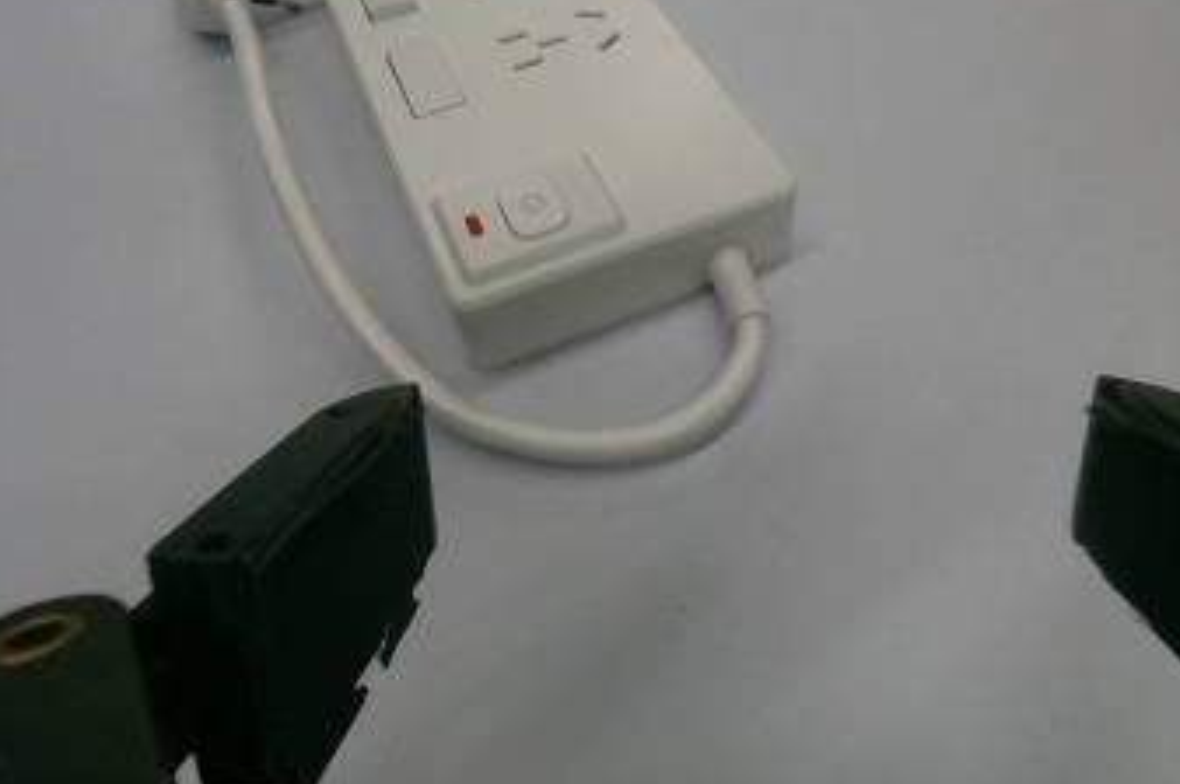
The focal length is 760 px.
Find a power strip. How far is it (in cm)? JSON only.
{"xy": [586, 169], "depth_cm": 18.0}
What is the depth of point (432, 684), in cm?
14.4
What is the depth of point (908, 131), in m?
0.23
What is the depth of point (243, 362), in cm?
18.3
